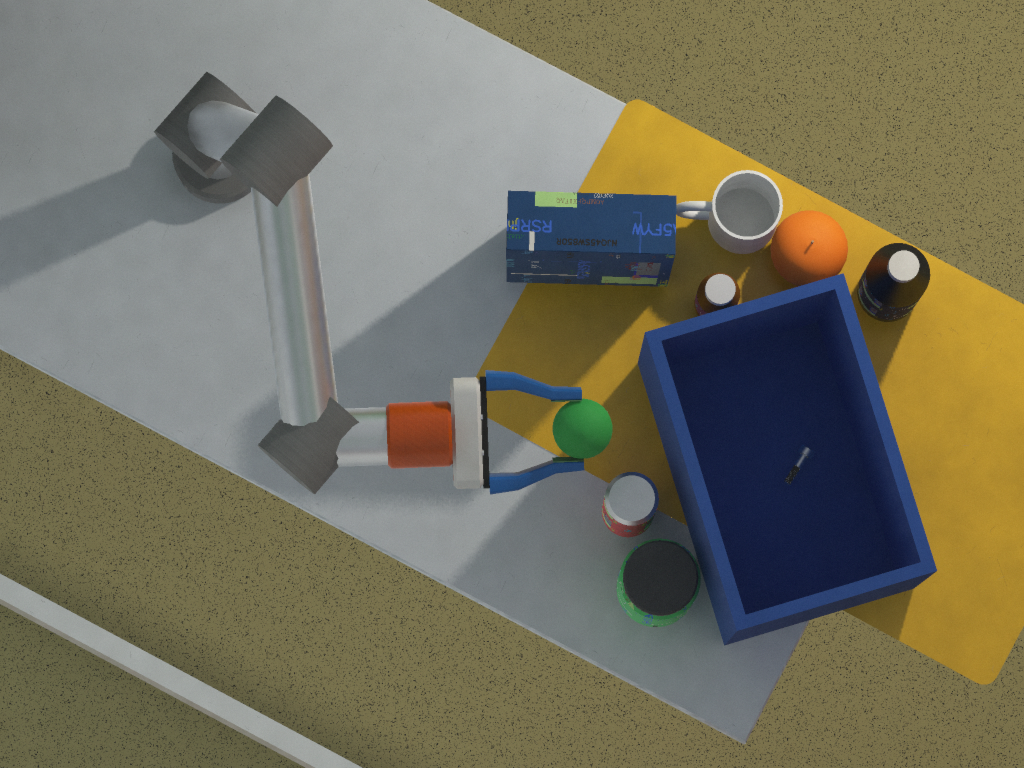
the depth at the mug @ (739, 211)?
3.96 metres.
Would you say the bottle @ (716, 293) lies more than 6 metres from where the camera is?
No.
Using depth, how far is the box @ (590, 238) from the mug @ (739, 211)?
0.26 metres.
